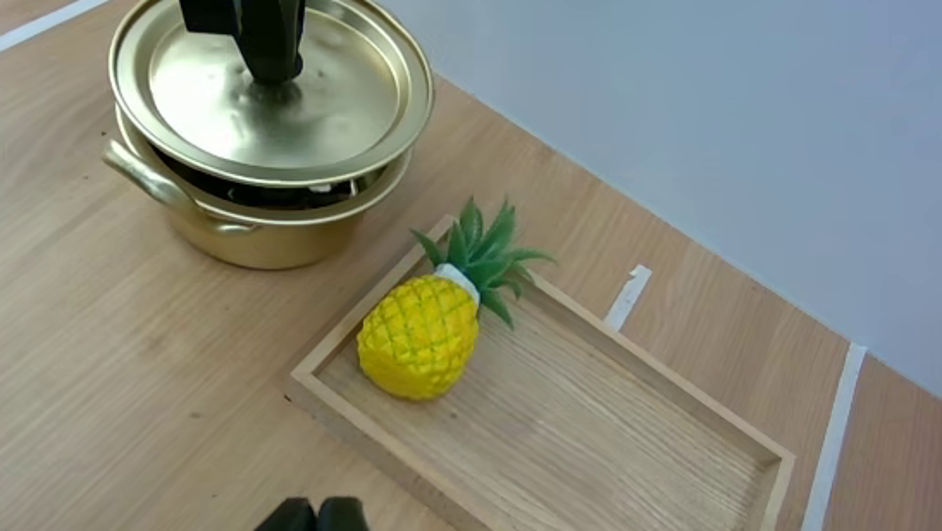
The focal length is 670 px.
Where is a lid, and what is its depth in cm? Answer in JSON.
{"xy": [334, 123], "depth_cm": 35.7}
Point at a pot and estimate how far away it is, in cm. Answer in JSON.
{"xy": [243, 235], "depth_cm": 35.8}
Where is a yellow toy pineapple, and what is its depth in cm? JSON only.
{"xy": [415, 342], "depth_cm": 33.0}
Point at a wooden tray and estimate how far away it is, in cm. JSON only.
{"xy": [629, 497], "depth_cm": 37.6}
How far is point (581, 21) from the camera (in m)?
0.454
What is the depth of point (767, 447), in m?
0.398
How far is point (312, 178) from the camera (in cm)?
33.3
